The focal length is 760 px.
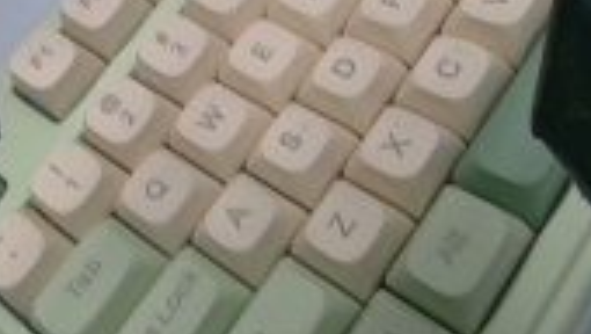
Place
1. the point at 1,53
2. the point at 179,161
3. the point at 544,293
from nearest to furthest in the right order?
the point at 544,293 < the point at 179,161 < the point at 1,53

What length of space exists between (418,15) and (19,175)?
9.8 cm

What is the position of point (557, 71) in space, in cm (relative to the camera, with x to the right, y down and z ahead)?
(3.3, -1.3, 9.9)

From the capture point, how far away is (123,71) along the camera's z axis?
175 millimetres

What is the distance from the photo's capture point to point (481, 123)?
0.495 feet

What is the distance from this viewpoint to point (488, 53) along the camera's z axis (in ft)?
0.49

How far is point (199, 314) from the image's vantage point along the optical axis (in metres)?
0.14

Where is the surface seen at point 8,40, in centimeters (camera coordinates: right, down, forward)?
(-9.3, -4.1, 23.6)

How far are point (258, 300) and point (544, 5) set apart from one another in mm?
82

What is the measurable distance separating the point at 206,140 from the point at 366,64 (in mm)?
37

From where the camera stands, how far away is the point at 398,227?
144 mm

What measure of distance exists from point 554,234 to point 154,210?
7.6cm

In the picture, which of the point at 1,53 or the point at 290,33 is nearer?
the point at 290,33

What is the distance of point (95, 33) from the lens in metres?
0.17

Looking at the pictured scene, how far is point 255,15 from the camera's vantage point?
17.2 cm

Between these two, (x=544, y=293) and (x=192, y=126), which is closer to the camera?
(x=544, y=293)

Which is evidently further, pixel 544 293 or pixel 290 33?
pixel 290 33

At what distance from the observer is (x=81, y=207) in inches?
6.26

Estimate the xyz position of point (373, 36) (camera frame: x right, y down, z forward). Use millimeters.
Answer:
(16, -28, 161)

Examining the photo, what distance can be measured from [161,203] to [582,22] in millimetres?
91

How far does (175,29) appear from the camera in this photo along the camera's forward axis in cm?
17.0

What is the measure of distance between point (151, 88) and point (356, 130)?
1.88 inches

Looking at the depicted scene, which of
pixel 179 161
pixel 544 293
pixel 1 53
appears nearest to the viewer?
pixel 544 293
